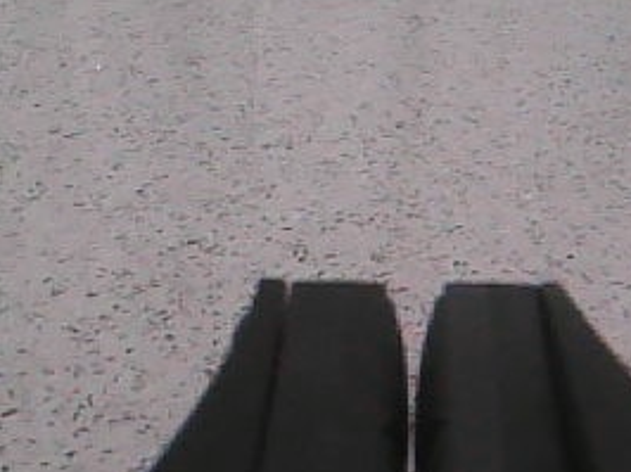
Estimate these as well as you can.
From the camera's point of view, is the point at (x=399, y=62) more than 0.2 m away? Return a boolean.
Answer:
true
